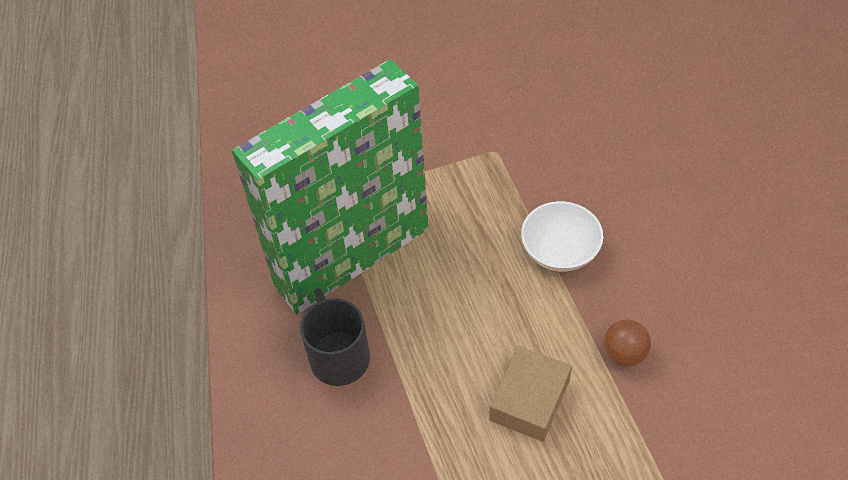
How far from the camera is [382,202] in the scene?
125.6cm

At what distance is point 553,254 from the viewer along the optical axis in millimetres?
1337

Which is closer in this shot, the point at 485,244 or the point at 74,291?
the point at 485,244

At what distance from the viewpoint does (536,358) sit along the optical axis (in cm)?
121.1

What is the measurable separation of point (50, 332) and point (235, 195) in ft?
3.164

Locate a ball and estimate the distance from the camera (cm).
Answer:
(627, 342), 120.2 cm

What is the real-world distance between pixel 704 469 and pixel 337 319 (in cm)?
46.9

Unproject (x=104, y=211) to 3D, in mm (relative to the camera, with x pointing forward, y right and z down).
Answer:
(2359, -743, -66)

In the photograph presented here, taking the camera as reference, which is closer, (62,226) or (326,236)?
(326,236)

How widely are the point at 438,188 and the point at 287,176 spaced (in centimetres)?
35.3

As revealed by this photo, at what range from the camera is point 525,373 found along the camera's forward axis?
120.0 cm

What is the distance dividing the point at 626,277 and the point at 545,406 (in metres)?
0.236

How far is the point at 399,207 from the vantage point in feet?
4.229

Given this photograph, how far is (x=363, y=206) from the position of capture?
1235 millimetres

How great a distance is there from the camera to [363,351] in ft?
4.003

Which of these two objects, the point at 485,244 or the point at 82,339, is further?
the point at 82,339

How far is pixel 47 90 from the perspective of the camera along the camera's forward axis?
259.0cm

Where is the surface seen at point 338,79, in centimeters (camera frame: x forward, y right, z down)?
(154.1, -13.0, -24.4)
